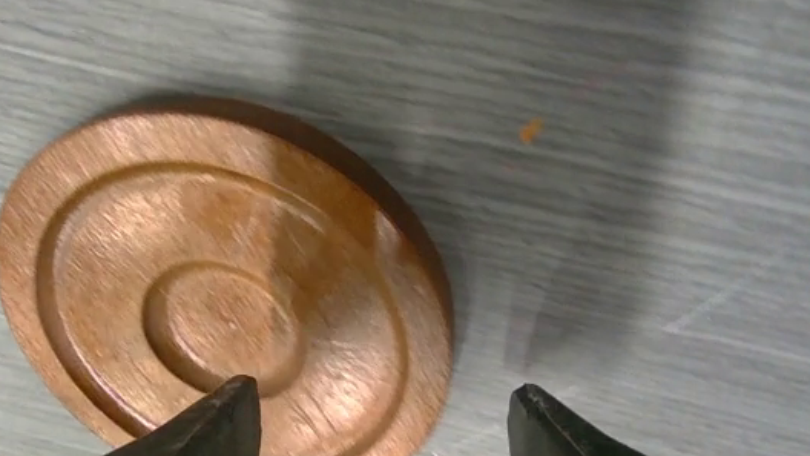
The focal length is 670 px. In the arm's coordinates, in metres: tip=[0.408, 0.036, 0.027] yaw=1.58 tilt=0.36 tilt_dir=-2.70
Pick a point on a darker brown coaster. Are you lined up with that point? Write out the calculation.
Darker brown coaster: at (215, 254)
Going straight down, the gripper lands at: (387, 376)
Offset right in the picture ~ -0.038 m
Offset up in the picture ~ 0.028 m
Picture right, in the arm's axes = (cos(yaw), sin(yaw)) = (cos(1.58), sin(1.58)) = (-0.009, 1.000)
Picture up, in the arm's axes = (-sin(yaw), cos(yaw)) = (-1.000, -0.009)
Move = offset right * picture right + offset up * picture up = -0.038 * (-0.009, 1.000) + 0.028 * (-1.000, -0.009) = (-0.028, -0.038) m
Target = tip + move = (0.408, 0.036) + (-0.028, -0.038) = (0.380, -0.002) m
Length of the move = sqrt((-0.028)**2 + (-0.038)**2) = 0.047 m
Lined up (within 0.02 m)? 0.047 >= 0.02, so no
